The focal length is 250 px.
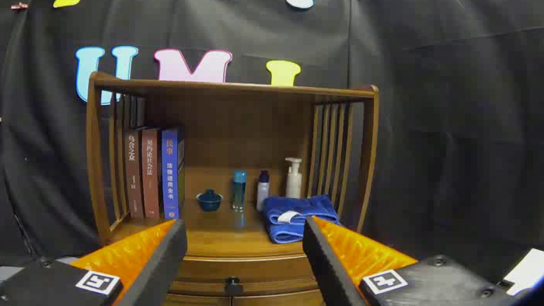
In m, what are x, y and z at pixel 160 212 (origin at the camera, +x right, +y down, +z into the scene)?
(-0.288, 0.190, 0.615)

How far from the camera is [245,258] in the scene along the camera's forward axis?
484 mm

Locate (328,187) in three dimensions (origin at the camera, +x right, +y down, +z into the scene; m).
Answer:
(0.155, 0.112, 0.688)

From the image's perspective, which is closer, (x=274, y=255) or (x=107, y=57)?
(x=274, y=255)

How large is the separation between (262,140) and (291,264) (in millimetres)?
442

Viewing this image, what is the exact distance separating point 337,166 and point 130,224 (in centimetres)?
54.1

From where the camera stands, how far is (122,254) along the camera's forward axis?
0.10 meters

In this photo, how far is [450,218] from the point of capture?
73.5cm

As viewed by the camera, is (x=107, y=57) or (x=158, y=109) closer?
(x=158, y=109)

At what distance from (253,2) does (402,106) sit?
0.89 meters

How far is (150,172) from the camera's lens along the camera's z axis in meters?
0.57

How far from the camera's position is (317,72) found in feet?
3.81

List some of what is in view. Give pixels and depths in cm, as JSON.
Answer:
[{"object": "countertop", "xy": [225, 239], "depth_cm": 55.1}, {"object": "small blue bowl", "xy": [209, 200], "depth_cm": 67.9}, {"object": "pump bottle", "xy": [294, 179], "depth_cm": 74.6}, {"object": "small dark knob", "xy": [232, 286], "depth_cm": 47.2}, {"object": "small white bottle", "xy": [263, 190], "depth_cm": 72.2}, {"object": "folded blue towel", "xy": [297, 218], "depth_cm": 56.2}]

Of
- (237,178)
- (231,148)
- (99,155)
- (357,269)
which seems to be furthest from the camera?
(231,148)

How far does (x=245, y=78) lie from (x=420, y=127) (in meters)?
0.79

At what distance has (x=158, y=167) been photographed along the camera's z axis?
1.927ft

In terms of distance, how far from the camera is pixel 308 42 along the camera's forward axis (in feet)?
3.70

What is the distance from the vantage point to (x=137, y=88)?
0.43 m
